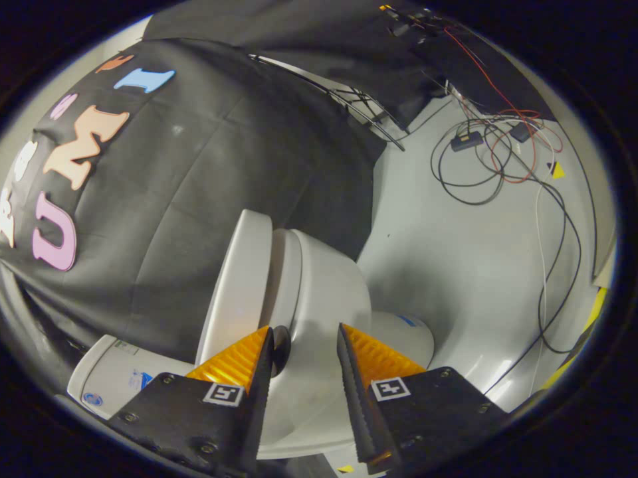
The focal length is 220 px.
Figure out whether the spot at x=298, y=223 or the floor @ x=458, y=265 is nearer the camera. The floor @ x=458, y=265.
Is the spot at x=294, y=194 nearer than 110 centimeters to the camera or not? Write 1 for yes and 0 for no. 1
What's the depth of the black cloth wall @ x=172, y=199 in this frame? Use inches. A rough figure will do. Around 22 inches.
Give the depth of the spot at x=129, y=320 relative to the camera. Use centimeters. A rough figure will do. Around 53 centimeters.
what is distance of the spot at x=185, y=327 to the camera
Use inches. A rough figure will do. Around 24 inches.
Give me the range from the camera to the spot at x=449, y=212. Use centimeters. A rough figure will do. Around 52 centimeters.
